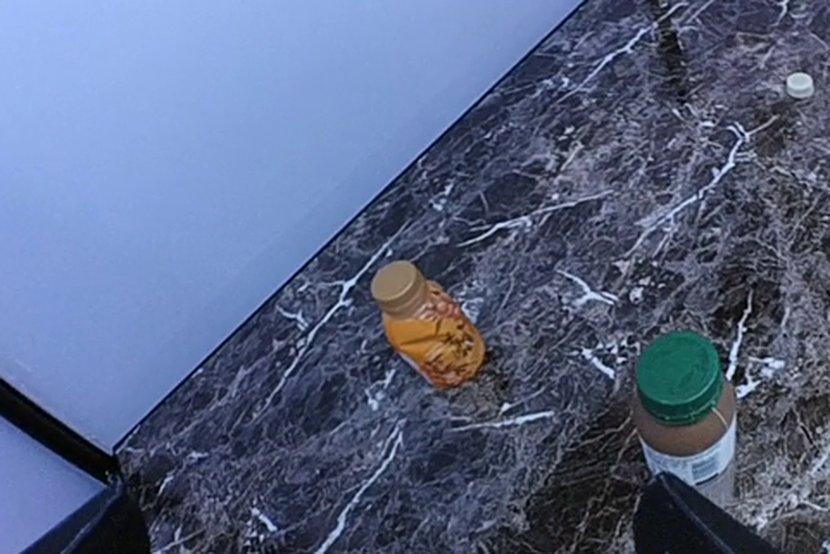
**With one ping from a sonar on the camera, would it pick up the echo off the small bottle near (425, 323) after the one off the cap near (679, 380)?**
yes

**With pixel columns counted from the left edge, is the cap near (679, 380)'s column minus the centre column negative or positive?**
positive

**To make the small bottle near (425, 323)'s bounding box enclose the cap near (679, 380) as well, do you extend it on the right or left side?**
right

